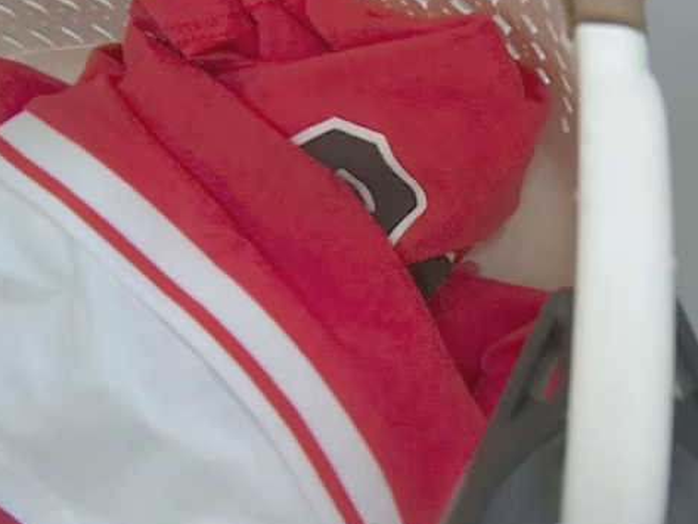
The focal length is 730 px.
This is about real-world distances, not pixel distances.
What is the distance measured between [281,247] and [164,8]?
2.68 inches

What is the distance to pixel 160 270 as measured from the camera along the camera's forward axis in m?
0.188

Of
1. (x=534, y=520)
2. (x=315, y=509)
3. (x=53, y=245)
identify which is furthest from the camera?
(x=53, y=245)

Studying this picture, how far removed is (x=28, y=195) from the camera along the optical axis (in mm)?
202

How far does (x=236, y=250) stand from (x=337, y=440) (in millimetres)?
51

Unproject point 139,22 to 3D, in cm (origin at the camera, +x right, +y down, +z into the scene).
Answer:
(-5.2, -6.2, 21.0)

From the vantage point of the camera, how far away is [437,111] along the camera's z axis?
7.10 inches

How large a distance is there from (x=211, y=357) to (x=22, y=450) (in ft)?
0.214

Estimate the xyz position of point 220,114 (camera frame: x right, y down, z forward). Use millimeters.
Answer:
(-30, -37, 196)

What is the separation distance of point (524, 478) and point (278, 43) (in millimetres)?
156

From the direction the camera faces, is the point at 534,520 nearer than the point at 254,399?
Yes

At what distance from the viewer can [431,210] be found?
7.46 inches

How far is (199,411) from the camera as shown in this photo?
0.594ft

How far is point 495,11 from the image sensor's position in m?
0.169

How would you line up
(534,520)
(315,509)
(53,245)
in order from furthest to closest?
1. (53,245)
2. (315,509)
3. (534,520)

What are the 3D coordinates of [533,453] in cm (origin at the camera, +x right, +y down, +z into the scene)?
(1.7, 1.9, 6.8)

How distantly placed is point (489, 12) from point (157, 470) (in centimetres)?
13.2

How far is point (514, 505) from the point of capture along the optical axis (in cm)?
6.5

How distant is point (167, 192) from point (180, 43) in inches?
1.57

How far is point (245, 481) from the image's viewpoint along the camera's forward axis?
176 mm

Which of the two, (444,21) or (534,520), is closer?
(534,520)

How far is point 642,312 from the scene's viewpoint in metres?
0.065
